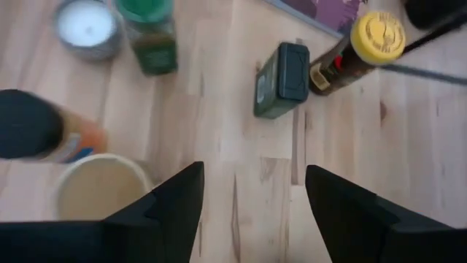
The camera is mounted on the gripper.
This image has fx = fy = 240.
I want to add a text label beside the orange jar near (44, 136) on its side facing the gripper. Should it go to the left or right of the orange jar near (44, 136)?
Answer:
right
If the gripper and the tan-topped jar near (95, 191) were listed in the camera's left-to-right order, would the tan-topped jar near (95, 191) come first?
Answer:
yes
